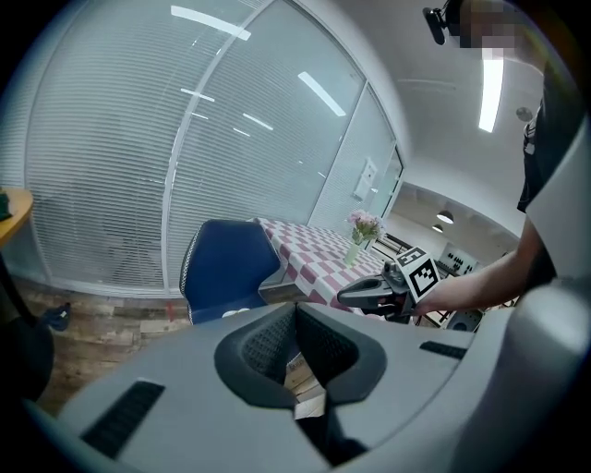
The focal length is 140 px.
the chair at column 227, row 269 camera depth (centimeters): 55
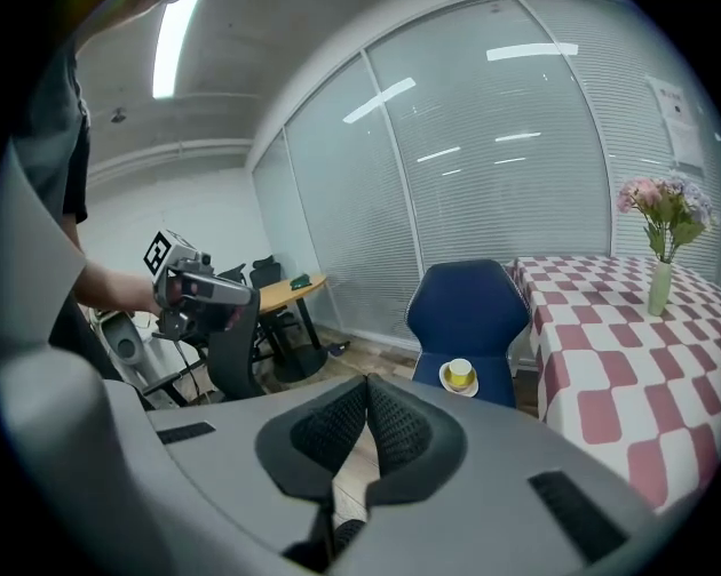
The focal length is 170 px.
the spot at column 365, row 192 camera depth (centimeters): 117
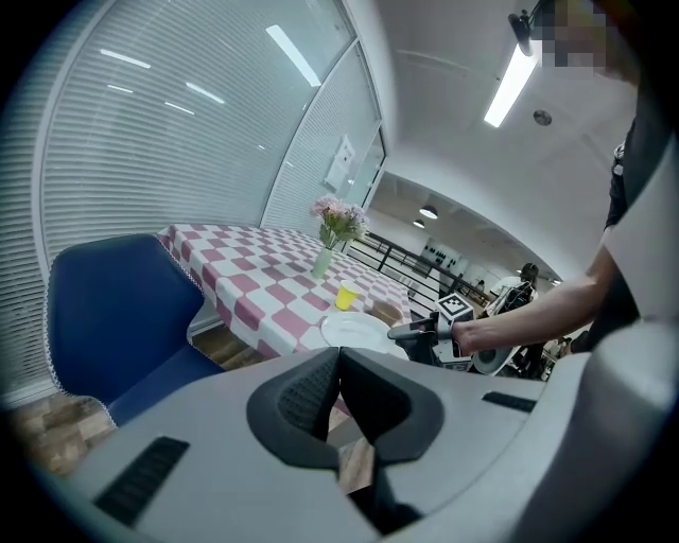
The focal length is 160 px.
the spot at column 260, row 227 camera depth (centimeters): 100
